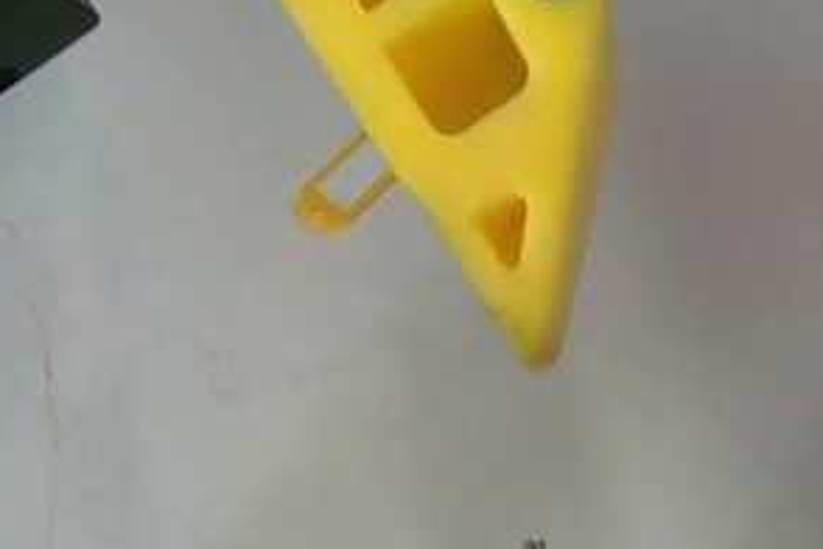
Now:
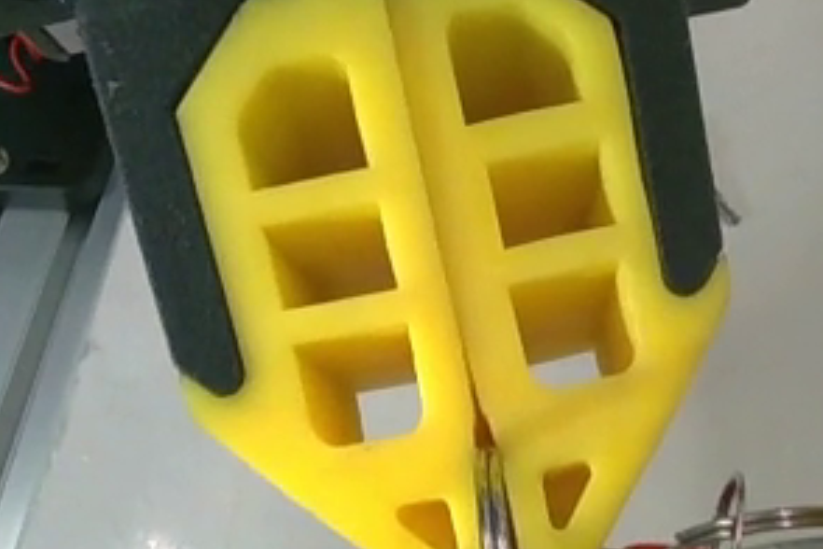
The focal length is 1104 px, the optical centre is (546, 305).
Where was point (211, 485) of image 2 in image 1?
out of view
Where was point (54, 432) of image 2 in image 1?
out of view
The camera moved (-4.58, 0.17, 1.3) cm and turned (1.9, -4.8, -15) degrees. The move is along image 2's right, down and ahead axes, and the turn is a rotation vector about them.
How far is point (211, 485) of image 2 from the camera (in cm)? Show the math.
Match in image 1: out of view, so can't triangulate
Depth by eye ~ 29.6 cm
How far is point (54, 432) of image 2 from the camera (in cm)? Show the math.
Match in image 1: out of view, so can't triangulate
Depth by eye ~ 30.5 cm
